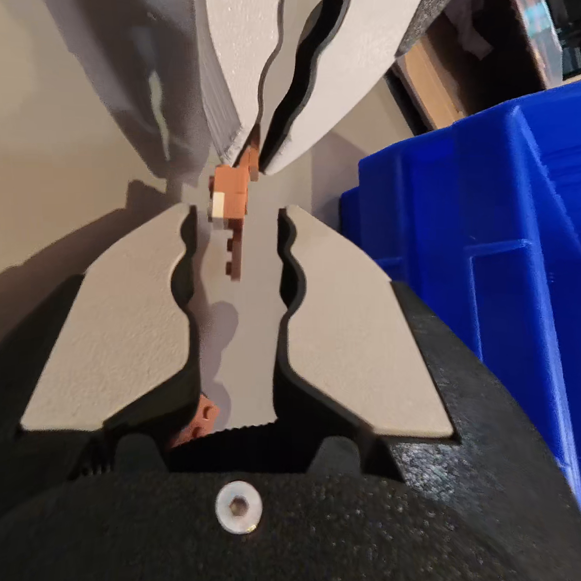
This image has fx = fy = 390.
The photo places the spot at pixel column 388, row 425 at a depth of 0.07 m.
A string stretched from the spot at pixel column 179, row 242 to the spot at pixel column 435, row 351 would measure 0.07 m.
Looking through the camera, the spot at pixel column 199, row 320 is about 0.16 m away.
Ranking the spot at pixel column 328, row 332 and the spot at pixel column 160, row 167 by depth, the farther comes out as the spot at pixel column 160, row 167.
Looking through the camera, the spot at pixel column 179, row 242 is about 0.10 m away.
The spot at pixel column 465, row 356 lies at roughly 0.08 m from the camera.
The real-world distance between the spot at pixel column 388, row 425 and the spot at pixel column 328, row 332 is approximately 0.02 m.
